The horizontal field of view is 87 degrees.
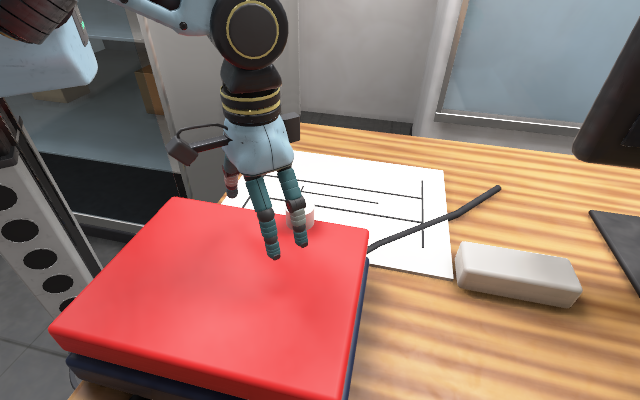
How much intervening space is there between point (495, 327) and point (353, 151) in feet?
1.773

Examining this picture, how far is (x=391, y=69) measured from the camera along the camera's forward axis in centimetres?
263.5

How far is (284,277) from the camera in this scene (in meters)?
0.445

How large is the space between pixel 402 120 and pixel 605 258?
2377 millimetres

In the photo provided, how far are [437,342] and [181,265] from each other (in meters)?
0.372

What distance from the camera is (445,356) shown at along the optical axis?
468mm

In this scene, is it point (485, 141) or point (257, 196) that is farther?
point (485, 141)

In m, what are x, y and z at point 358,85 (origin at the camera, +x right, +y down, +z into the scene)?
(0.313, -0.930, 2.767)

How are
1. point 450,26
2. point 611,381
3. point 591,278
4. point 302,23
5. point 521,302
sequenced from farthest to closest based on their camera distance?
point 302,23, point 450,26, point 591,278, point 521,302, point 611,381

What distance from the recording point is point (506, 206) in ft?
2.402

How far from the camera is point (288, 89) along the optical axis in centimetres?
239.8

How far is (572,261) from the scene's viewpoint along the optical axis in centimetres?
61.0

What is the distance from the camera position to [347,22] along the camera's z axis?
8.230 feet

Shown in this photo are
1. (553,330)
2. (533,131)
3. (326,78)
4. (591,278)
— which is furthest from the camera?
(326,78)

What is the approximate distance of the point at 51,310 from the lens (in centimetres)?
81.4

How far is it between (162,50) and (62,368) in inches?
45.61

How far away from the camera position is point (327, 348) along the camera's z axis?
14.55 inches

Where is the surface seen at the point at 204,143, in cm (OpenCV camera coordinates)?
(-11.6, -5.7, 34.4)

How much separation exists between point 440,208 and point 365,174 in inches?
7.46

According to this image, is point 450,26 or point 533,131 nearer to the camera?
point 450,26

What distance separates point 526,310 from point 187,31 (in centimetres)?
58.3

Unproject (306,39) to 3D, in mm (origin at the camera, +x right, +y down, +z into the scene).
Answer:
(-105, -1246, 2646)

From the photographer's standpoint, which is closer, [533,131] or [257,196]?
[257,196]
